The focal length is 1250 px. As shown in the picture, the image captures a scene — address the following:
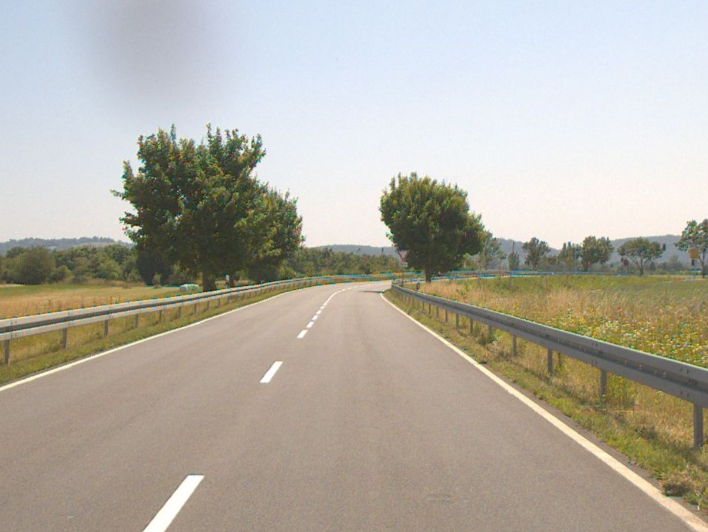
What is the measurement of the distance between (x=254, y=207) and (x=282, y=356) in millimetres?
52881

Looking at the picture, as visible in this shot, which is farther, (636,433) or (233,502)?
(636,433)

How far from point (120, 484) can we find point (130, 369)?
10.6m

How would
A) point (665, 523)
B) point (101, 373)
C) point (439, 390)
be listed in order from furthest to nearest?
point (101, 373), point (439, 390), point (665, 523)

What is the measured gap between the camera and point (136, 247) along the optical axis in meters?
73.8

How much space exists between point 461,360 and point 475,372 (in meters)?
2.48

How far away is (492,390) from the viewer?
16.4 m

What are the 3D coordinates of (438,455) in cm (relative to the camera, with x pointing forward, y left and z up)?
(1057, -72, -153)

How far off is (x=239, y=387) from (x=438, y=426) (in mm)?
4707

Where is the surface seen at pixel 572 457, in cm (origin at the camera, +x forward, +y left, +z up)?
(1039, -183, -152)

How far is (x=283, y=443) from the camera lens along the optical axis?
11.3 m

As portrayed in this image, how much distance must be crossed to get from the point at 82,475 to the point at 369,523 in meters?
2.82

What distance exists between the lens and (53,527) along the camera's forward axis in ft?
24.9

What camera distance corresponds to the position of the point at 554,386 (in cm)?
1611

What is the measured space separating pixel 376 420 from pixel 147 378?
5674mm

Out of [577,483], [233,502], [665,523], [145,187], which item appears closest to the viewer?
[665,523]

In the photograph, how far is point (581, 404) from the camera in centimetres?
1415

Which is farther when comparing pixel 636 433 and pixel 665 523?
pixel 636 433

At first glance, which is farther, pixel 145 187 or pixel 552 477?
pixel 145 187

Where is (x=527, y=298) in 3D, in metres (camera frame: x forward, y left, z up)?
(34.12, -4.77, -0.85)

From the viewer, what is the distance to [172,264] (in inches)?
2973

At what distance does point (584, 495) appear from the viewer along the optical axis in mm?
8738

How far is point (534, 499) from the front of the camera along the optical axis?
852 cm
